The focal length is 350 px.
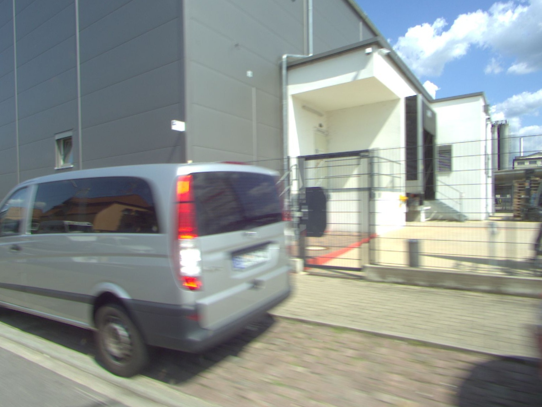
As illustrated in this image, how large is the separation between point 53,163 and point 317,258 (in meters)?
10.8

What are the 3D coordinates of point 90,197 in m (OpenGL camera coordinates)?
(-1.77, 0.06, -3.37)

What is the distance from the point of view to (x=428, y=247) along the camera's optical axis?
863 centimetres

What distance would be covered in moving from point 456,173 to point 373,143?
5523 mm

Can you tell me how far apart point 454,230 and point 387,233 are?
7.93 feet

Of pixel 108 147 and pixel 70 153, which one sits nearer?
pixel 108 147

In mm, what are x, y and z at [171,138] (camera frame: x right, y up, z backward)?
(-2471, 1543, -8654)

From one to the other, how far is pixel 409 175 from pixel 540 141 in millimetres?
8117

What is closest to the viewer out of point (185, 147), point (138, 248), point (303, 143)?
point (138, 248)

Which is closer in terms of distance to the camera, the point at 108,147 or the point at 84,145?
the point at 108,147

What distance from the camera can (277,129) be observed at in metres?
11.7

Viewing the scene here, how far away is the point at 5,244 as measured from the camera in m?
4.16

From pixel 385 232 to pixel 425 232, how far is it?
128cm

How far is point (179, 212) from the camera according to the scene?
260cm

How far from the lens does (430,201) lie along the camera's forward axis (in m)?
15.5

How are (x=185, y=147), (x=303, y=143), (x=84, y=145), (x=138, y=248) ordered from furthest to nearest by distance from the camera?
(x=303, y=143), (x=84, y=145), (x=185, y=147), (x=138, y=248)

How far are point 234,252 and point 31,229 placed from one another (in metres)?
2.60

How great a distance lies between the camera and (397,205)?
12.3 m

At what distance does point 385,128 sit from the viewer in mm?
13163

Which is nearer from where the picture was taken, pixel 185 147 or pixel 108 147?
pixel 185 147

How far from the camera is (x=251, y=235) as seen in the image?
3344 millimetres

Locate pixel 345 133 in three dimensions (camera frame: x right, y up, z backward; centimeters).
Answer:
(297, 269, -1408)

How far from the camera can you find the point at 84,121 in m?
11.1
